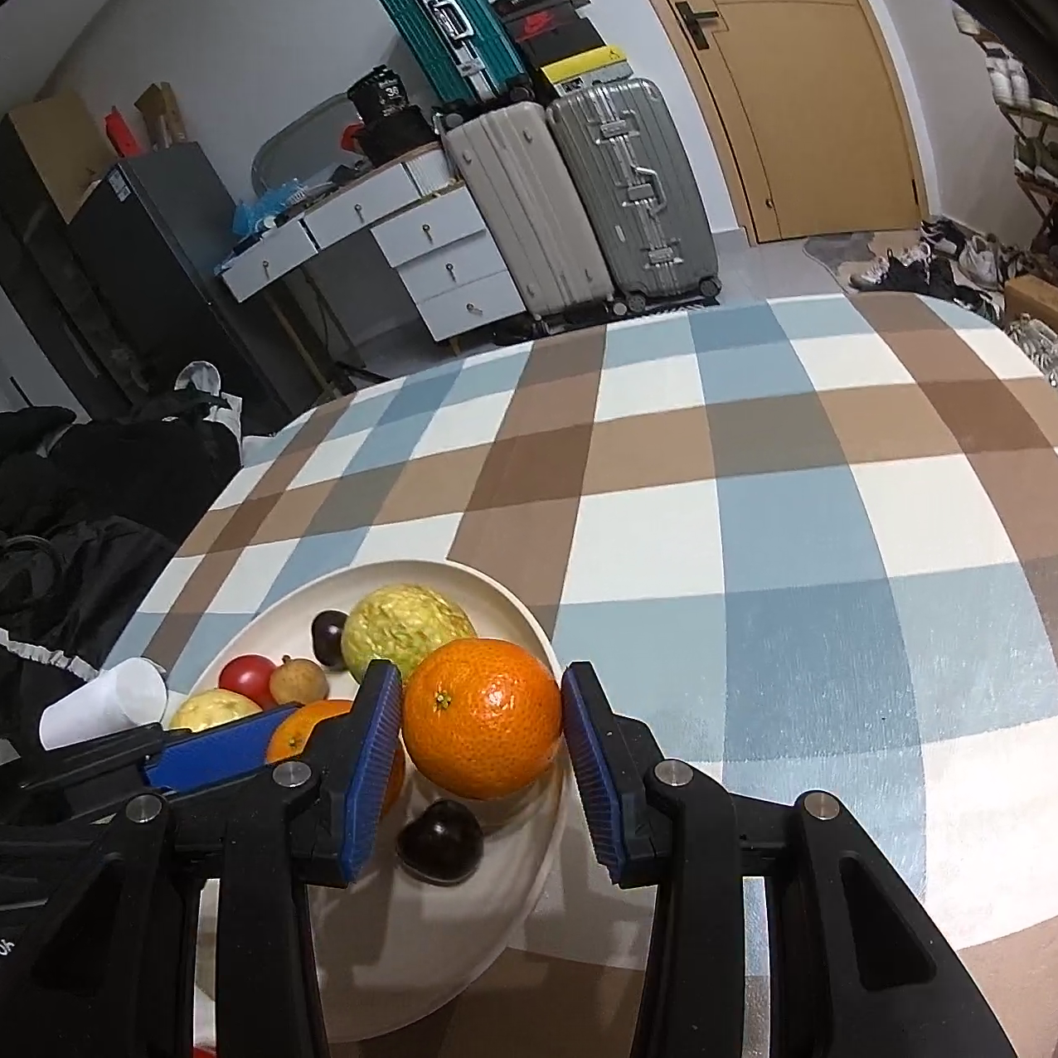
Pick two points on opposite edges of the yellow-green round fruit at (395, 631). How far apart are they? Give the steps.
Physical size ≈ 4.2 cm
Edges: (346, 664), (447, 598)
Size in pixels = √((447 − 346)² + (664 − 598)²) = 121 px
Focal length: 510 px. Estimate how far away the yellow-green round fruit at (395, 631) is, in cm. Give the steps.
Distance from the camera = focal length × physical size / size in pixels = 510 × 4.2 / 121 = 17.7 cm
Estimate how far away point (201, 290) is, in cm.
154.9
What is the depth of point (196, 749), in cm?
13.3
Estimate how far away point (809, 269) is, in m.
1.241
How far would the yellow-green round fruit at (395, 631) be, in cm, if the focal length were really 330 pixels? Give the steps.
Distance from the camera = focal length × physical size / size in pixels = 330 × 4.2 / 121 = 11.5 cm
